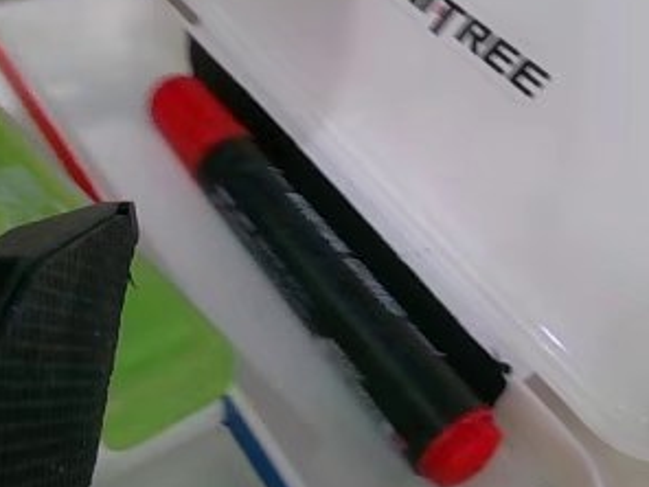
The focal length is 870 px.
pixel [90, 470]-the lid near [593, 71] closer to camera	pixel [90, 470]
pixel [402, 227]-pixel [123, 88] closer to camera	pixel [402, 227]
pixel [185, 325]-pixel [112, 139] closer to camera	pixel [185, 325]
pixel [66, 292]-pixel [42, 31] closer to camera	pixel [66, 292]
